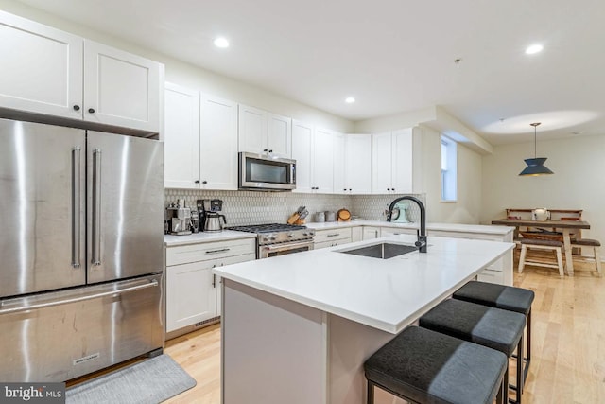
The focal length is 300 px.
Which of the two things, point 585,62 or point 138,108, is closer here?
point 138,108

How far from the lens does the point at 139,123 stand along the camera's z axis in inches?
89.1

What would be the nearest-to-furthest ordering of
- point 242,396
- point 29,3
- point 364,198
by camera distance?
point 242,396 → point 29,3 → point 364,198

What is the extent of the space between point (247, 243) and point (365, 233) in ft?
6.82

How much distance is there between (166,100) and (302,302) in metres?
2.45

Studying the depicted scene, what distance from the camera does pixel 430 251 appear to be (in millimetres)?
1918

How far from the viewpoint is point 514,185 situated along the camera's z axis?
7.03 meters

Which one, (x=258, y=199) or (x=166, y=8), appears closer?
(x=166, y=8)

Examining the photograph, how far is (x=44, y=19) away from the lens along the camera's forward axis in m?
2.16

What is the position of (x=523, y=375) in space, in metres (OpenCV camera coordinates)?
(1.46, 1.15, 1.96)

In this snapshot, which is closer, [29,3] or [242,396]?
[242,396]

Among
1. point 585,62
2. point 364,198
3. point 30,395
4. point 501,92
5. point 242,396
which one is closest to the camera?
point 242,396

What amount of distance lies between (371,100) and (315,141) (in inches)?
36.8

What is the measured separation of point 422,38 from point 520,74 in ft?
4.89

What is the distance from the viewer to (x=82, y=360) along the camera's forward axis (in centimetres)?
193

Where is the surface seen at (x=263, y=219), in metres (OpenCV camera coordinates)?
(-0.52, 0.22, 3.90)

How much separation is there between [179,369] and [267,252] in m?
1.27

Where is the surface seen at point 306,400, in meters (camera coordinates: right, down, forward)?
(0.02, 0.72, 1.08)

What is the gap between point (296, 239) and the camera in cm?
336

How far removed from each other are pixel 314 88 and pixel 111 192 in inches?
100

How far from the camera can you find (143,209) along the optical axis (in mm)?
2184

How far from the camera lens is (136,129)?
227 centimetres

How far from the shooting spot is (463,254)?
5.95 feet
